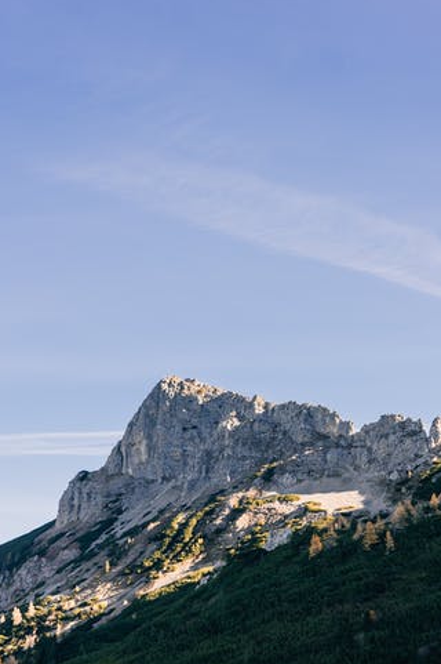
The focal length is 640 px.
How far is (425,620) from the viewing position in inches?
2173

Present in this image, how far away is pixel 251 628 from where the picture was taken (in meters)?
75.1

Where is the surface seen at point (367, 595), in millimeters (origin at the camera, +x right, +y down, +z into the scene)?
(16969, 30652, 70060)

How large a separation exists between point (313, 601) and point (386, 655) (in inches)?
1036

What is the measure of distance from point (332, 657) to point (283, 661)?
618 cm

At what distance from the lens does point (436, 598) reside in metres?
59.6

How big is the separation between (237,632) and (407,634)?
28.6 meters

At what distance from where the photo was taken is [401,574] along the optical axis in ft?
240

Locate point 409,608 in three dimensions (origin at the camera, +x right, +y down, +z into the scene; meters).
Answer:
(18.83, 27.56, 59.91)

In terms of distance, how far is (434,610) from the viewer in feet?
185

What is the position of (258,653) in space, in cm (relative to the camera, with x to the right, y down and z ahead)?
(393, 3356, 6277)

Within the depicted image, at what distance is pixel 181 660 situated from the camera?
72053 millimetres

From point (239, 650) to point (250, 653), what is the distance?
3.92 m

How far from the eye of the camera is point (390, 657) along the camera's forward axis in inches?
1950

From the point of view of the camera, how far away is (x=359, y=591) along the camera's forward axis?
71878mm

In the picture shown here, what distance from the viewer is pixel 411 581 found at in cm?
6944
